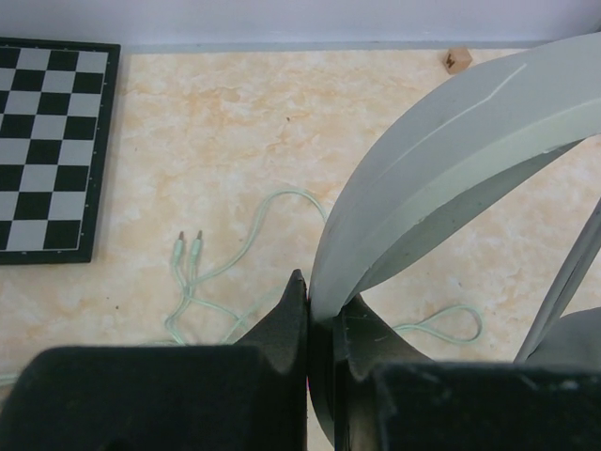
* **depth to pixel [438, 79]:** 64.9 cm
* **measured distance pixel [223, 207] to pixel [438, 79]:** 40.7 cm
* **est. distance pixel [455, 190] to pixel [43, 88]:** 60.7 cm
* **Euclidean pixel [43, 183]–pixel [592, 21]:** 91.8 cm
